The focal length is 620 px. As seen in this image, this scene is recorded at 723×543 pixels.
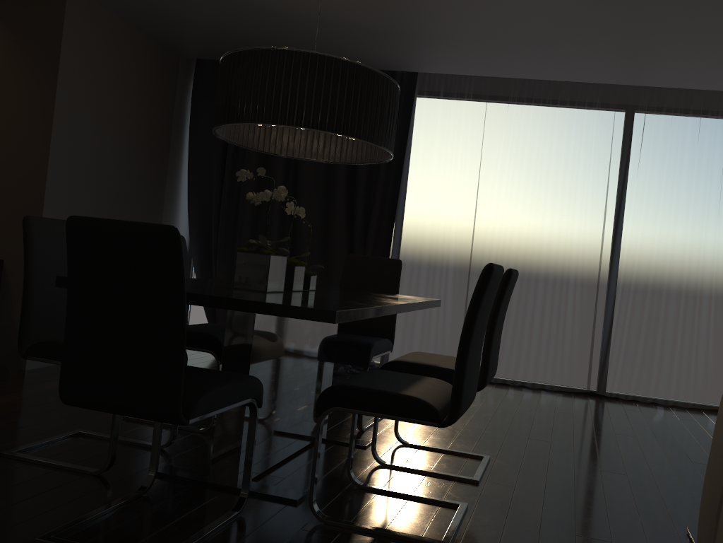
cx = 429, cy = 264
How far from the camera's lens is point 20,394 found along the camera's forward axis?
3.41m

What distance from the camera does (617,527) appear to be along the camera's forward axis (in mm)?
2422

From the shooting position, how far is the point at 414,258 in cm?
551

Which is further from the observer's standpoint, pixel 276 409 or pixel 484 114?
pixel 484 114

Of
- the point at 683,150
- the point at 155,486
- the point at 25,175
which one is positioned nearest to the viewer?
the point at 155,486

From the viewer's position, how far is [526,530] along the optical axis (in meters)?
2.29

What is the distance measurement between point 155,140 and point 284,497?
378 centimetres

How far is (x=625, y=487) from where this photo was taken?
292 centimetres

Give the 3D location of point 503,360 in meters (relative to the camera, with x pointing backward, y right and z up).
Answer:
(-5.34, 0.64, -0.82)

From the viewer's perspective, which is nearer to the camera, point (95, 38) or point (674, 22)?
point (674, 22)

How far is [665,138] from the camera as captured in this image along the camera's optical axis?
17.0 feet

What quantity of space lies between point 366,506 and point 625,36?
316 centimetres

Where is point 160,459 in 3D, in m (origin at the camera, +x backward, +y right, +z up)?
(-2.63, -1.14, -0.82)

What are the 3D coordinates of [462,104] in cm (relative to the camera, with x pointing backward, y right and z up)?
(-540, 28, 140)

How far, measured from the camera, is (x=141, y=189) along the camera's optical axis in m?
4.99

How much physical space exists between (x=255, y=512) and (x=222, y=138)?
1.62m

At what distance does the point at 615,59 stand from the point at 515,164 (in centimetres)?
132

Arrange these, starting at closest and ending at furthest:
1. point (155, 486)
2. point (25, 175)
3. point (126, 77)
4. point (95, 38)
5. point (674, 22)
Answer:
point (155, 486) < point (674, 22) < point (25, 175) < point (95, 38) < point (126, 77)

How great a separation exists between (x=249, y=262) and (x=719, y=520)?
183cm

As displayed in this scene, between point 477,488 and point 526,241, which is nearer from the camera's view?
point 477,488

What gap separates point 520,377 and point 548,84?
2539mm

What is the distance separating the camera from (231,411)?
7.81 feet

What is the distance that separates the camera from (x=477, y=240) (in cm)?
539
